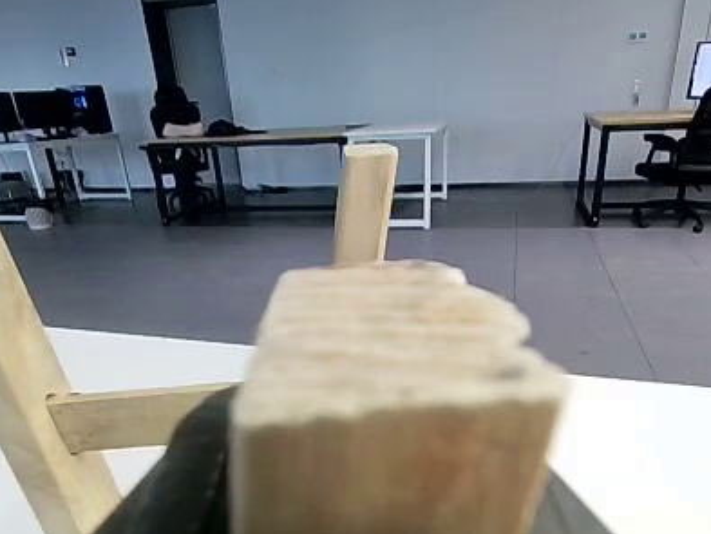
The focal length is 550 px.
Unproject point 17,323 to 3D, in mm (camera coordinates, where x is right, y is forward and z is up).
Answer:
(-107, 176, -18)

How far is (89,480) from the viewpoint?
0.189 m

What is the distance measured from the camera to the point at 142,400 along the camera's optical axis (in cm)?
17.5

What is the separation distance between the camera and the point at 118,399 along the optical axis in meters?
0.177

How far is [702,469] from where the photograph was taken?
31.9 centimetres

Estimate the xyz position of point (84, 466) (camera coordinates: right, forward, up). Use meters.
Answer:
(-0.095, 0.189, -0.070)

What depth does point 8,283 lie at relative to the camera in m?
0.177

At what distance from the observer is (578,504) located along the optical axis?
2.69 inches

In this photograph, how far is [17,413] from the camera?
17.2cm

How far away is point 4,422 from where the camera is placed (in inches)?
6.80

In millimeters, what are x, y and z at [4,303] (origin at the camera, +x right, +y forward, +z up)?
(-108, 173, -12)

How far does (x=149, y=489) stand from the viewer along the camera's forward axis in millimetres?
67
